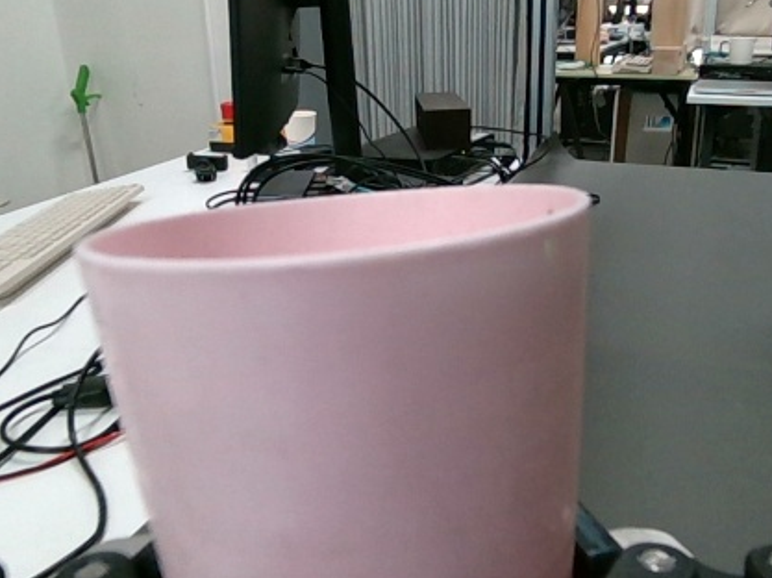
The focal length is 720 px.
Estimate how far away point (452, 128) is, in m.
1.243
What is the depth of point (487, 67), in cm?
249.7
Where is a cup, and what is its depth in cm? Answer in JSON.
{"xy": [348, 375], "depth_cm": 9.4}
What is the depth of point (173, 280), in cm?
9.3
